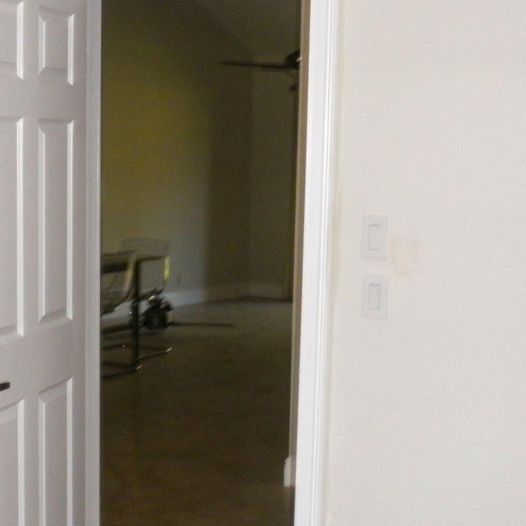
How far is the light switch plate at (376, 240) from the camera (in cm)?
336.6
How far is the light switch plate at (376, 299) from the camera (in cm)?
338.7
